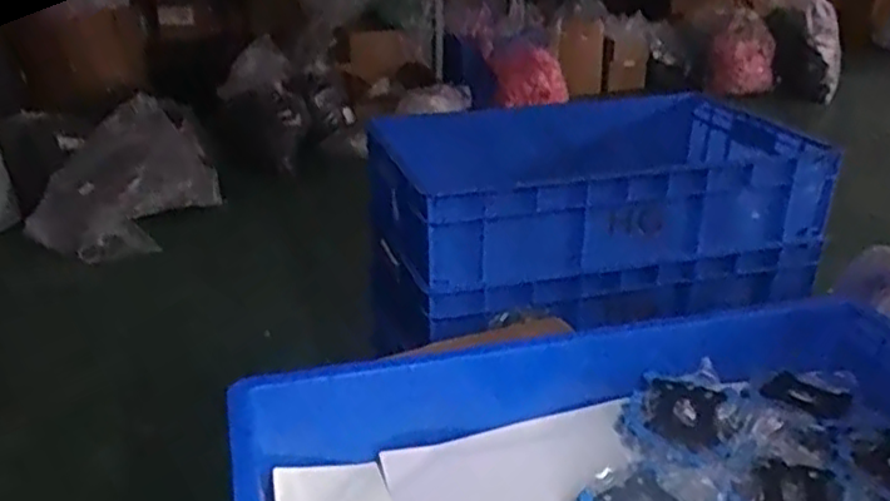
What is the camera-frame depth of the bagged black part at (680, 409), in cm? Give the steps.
Edges: (623, 403), (726, 402)
Actual span parallel to the image plane ≈ 9.8 cm
Apparent span = √((726 - 623)² + (403 - 402)²) = 103 px
Focal length ≈ 810 px
Depth = focal length × actual span / apparent span = 810 × 9.8 / 103 = 77.1 cm
